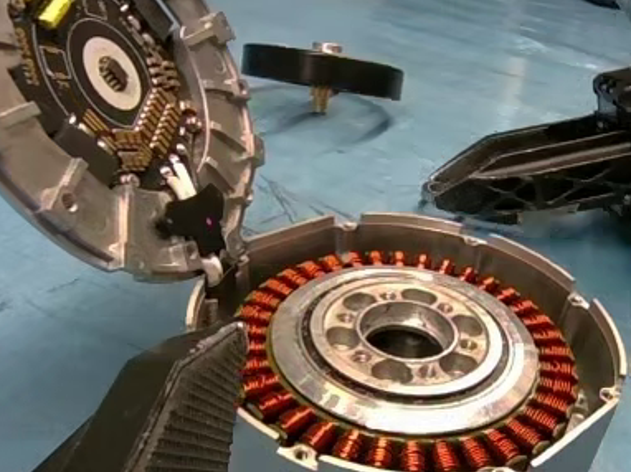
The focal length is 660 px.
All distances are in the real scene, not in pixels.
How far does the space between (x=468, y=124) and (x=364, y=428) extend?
10.92 inches

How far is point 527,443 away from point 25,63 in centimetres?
11.7

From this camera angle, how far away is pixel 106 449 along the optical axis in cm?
6.8

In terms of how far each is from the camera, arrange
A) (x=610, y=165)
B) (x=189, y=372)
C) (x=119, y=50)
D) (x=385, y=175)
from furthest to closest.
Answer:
(x=385, y=175) → (x=610, y=165) → (x=119, y=50) → (x=189, y=372)

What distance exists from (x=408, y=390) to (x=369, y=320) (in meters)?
0.028

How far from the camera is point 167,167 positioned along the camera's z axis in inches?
6.08

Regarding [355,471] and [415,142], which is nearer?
[355,471]

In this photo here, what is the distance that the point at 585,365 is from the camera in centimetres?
14.9

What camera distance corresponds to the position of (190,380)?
0.082 m

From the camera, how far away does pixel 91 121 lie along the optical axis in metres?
0.137

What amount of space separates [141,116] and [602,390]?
0.116m

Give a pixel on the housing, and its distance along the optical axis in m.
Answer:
(418,391), 0.127 m

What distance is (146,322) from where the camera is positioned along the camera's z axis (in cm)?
18.5

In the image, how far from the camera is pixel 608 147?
0.225 m

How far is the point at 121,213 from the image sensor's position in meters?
0.132

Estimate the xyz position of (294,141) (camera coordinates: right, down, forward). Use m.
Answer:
(-0.009, -0.044, 0.312)

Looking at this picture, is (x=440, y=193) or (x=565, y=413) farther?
(x=440, y=193)

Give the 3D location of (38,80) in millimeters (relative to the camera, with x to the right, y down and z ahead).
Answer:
(-50, -28, 128)
